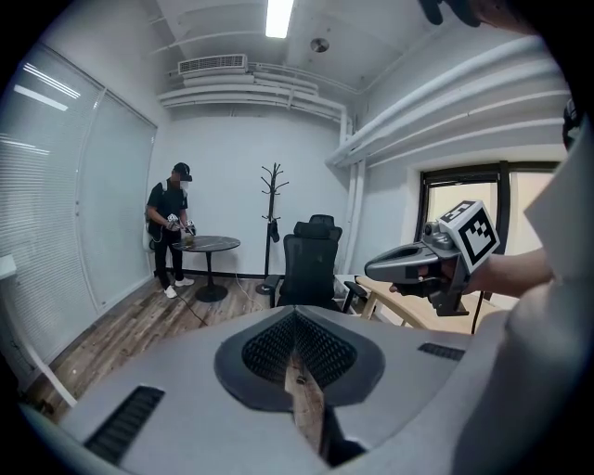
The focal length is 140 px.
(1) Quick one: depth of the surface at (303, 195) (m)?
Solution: 2.17 m.
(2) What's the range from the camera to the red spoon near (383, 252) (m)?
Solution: I don't see a red spoon.
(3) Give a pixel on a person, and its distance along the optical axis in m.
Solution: (173, 233), 1.36 m
